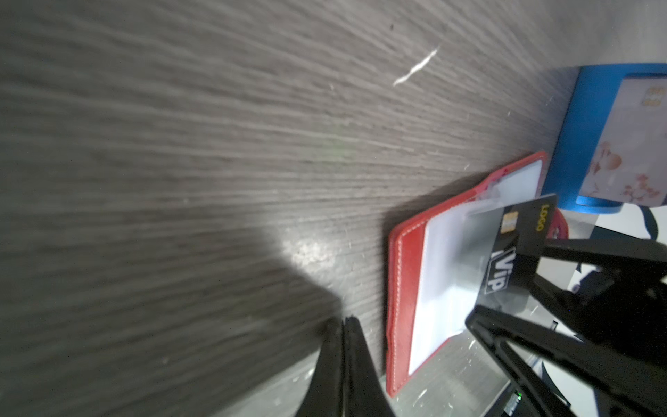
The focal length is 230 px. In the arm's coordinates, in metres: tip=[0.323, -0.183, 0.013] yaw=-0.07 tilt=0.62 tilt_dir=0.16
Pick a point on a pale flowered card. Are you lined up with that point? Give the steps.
Pale flowered card: at (614, 155)
Going straight down, the gripper lands at: (333, 332)
Gap right in the image ~ 0.239 m
Gap up in the image ~ 0.052 m
Image right, in the arm's axes = (cos(yaw), sin(yaw)) = (cos(-0.07), sin(-0.07)) = (0.998, -0.070)
Image up, in the arm's axes = (-sin(yaw), cos(yaw)) = (0.070, 0.998)
Move = gap right * image right + gap up * image up = 0.239 * (0.998, -0.070) + 0.052 * (0.070, 0.998) = (0.242, 0.035) m
Goal = tip + move = (0.323, -0.183) + (0.242, 0.035) = (0.565, -0.148) m
Length of the move = sqrt(0.242**2 + 0.035**2) = 0.245 m
Lined up (within 0.02 m)? 0.245 >= 0.02, so no
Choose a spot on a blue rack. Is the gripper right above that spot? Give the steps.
Blue rack: at (584, 145)
Going straight down, the gripper lands at: (333, 332)
Gap right in the image ~ 0.221 m
Gap up in the image ~ 0.059 m
Image right, in the arm's axes = (cos(yaw), sin(yaw)) = (cos(-0.07), sin(-0.07)) = (0.998, -0.070)
Image up, in the arm's axes = (-sin(yaw), cos(yaw)) = (0.070, 0.998)
Move = gap right * image right + gap up * image up = 0.221 * (0.998, -0.070) + 0.059 * (0.070, 0.998) = (0.225, 0.043) m
Goal = tip + move = (0.323, -0.183) + (0.225, 0.043) = (0.548, -0.140) m
Length of the move = sqrt(0.225**2 + 0.043**2) = 0.229 m
Lined up (within 0.02 m)? 0.229 >= 0.02, so no
